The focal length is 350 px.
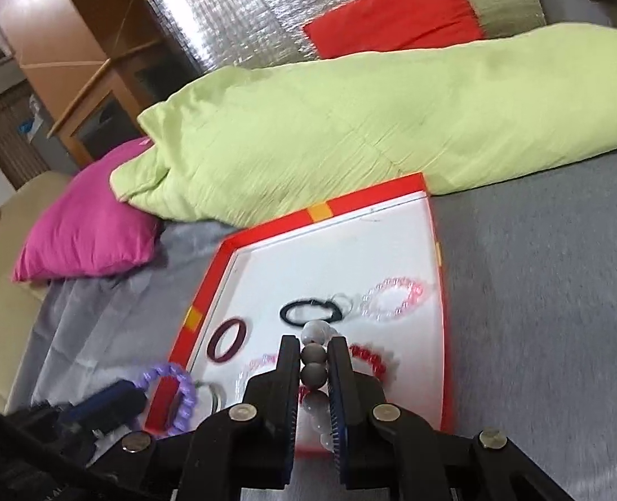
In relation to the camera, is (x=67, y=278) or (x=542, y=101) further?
(x=67, y=278)

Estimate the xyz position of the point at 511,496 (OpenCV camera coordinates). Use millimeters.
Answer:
(38, 46, 45)

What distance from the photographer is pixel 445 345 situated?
201mm

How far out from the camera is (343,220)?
38.6 centimetres

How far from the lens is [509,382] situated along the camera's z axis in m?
0.176

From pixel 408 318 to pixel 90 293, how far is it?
0.631m

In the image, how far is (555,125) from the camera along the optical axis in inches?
10.07

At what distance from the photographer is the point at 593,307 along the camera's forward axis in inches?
6.83

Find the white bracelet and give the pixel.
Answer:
(314, 337)

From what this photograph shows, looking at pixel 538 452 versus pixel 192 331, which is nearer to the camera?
pixel 538 452

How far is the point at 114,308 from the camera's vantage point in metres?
0.579

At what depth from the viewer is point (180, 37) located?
86.4cm

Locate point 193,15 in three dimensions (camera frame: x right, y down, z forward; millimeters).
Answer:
(-337, -693, 805)

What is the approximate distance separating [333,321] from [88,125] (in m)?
1.062

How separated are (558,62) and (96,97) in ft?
3.536

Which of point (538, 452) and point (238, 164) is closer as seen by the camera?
point (538, 452)

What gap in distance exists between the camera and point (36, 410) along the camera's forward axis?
6.05 inches

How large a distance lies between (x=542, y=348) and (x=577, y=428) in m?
0.061
